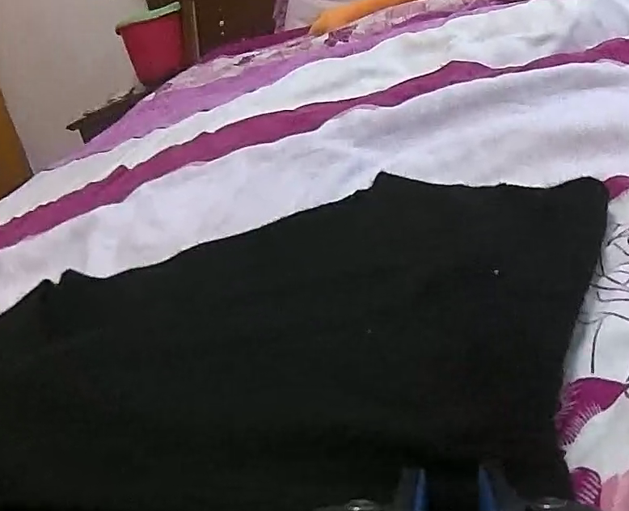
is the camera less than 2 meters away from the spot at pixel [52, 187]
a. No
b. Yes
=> b
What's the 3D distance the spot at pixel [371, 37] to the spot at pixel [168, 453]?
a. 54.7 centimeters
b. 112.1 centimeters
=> b
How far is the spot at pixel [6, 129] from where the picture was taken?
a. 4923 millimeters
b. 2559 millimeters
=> b
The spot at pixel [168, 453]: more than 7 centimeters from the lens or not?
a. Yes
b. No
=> a
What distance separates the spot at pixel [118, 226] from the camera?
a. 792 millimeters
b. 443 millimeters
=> b
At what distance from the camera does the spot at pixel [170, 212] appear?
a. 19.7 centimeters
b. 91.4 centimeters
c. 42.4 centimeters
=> c
